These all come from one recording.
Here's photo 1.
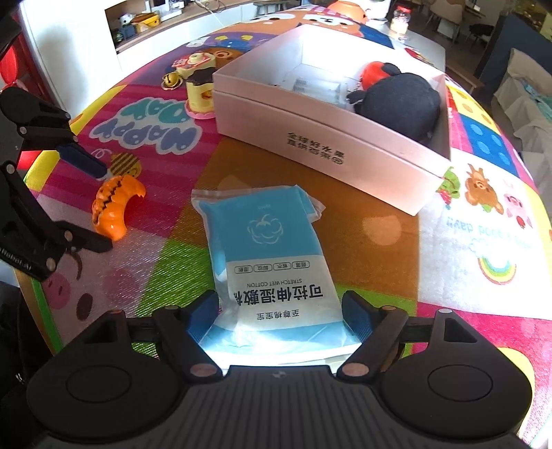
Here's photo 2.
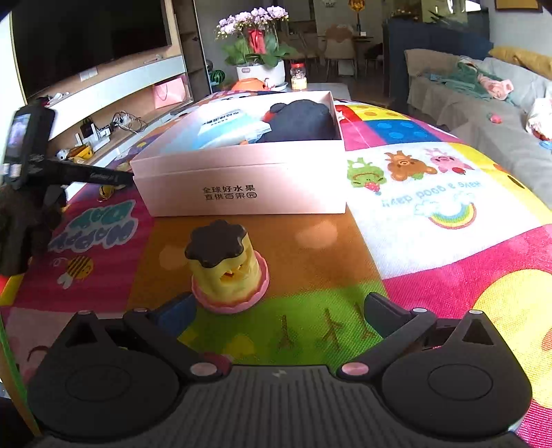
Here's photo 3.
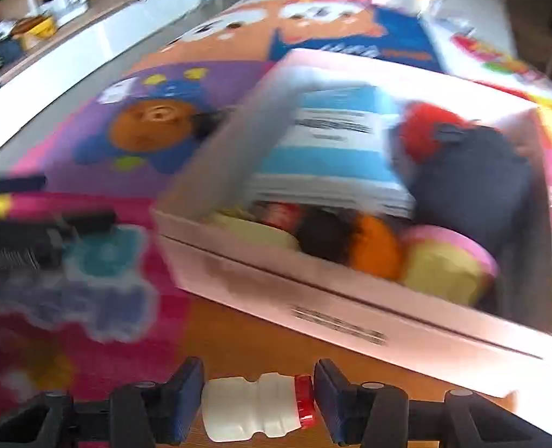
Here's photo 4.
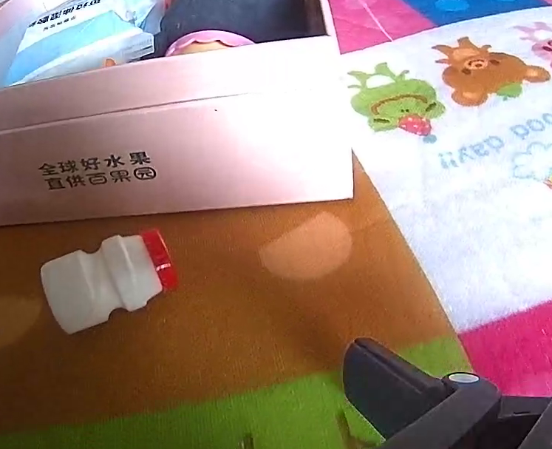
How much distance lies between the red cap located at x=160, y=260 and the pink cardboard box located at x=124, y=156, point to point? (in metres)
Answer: 0.049 m
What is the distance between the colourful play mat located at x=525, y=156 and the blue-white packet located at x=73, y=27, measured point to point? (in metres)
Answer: 0.224 m
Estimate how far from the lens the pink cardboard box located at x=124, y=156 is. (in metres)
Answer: 0.203 m
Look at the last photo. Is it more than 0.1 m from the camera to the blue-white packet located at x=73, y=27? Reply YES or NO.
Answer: YES
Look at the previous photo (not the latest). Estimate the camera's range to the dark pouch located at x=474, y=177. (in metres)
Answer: 0.198 m
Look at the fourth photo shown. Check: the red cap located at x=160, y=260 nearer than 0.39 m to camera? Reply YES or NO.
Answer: YES
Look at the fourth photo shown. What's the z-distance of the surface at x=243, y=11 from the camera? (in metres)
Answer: 0.237 m
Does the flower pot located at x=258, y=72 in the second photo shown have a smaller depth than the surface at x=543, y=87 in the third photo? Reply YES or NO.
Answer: NO
